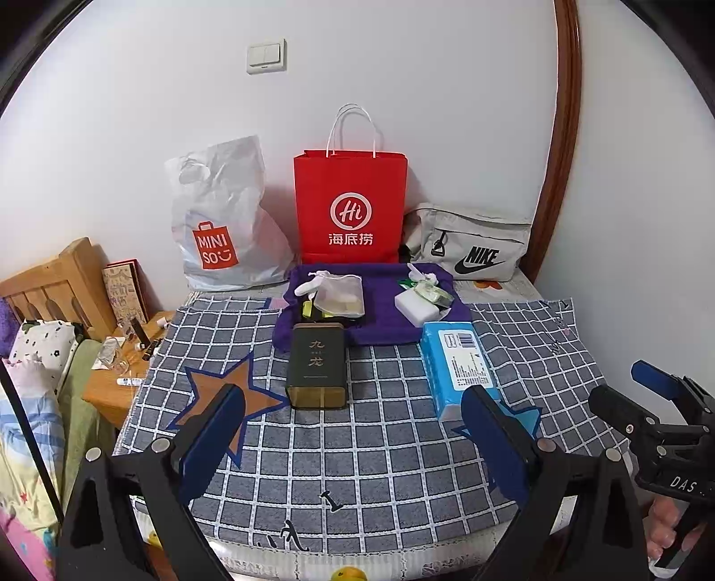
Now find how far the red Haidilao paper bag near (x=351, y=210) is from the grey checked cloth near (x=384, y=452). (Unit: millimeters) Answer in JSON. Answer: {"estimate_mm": 453}
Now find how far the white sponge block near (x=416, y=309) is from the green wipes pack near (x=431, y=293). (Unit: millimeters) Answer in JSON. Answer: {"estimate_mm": 42}
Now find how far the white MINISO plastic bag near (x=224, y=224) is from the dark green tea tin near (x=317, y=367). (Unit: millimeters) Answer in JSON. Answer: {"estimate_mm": 311}
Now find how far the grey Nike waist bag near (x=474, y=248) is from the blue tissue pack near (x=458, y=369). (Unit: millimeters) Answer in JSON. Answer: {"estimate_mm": 349}
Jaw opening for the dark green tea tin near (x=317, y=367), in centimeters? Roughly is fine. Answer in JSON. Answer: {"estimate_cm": 8}
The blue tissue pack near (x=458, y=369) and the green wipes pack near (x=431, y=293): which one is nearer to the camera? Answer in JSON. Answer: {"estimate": "blue tissue pack"}
